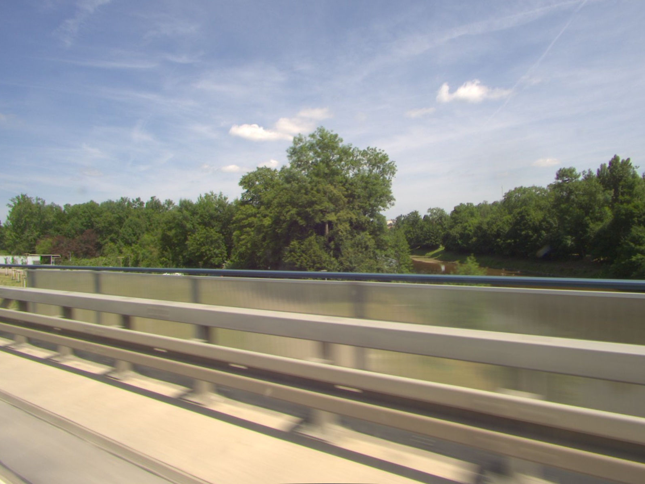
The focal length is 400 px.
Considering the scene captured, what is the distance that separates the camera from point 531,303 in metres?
2.99

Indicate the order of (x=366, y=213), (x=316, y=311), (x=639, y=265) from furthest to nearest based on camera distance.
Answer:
(x=639, y=265) > (x=366, y=213) > (x=316, y=311)

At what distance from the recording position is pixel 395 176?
2842 inches

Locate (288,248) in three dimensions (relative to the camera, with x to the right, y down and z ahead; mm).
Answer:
(-3840, 688, 44612)

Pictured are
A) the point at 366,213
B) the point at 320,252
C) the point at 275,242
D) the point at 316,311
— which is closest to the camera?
the point at 316,311

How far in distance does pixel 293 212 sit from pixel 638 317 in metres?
41.3

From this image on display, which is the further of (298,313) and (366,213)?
(366,213)

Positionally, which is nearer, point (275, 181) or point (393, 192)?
point (275, 181)

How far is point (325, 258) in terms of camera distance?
43.9 meters

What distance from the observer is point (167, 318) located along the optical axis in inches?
151

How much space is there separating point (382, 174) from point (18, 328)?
242 ft

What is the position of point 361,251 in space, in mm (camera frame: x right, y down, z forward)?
(4755, 1074, 48405)

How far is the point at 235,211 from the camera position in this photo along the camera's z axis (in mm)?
61934

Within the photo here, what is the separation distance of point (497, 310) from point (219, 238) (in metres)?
69.2

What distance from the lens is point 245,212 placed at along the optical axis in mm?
55319

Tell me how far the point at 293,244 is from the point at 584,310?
41587 mm

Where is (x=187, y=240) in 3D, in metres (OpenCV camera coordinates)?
(-26.93, -0.36, 79.04)

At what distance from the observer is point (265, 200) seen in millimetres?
54406

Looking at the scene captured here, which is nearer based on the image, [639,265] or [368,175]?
[368,175]

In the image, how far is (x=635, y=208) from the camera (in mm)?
73656

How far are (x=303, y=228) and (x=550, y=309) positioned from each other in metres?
43.5

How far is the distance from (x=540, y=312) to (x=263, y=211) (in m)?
49.0

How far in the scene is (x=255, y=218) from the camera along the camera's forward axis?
61.7 metres
